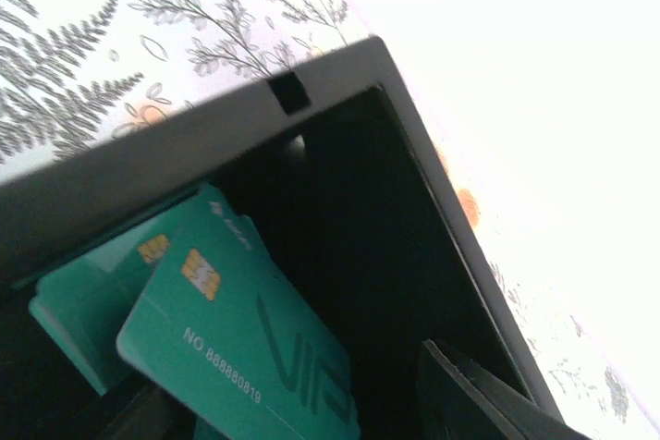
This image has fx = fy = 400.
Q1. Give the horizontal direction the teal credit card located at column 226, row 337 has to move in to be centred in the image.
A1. right

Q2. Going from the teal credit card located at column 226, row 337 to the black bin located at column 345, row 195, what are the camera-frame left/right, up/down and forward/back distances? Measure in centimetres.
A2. right 2.9cm, then up 3.4cm, then forward 1.9cm

